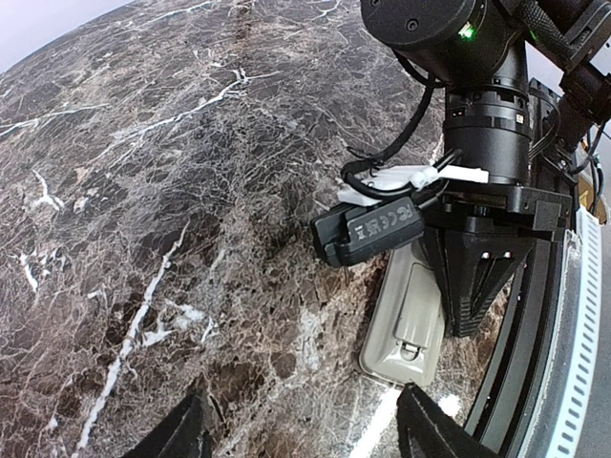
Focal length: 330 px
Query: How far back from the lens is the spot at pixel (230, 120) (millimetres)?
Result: Approx. 292 mm
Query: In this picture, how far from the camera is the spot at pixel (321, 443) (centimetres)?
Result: Approx. 16.4 cm
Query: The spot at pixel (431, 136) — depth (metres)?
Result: Approx. 0.319 m
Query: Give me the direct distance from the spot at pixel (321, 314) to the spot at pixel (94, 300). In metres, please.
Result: Approx. 0.154 m
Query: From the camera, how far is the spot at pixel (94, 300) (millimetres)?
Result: Approx. 190 mm
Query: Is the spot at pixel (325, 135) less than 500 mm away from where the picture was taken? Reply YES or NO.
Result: YES
